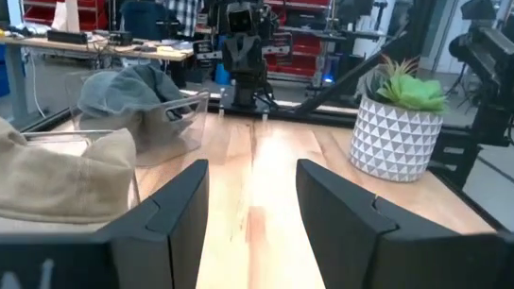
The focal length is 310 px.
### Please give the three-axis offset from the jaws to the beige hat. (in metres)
0.158m to the left, then 0.053m down, then 0.077m forward

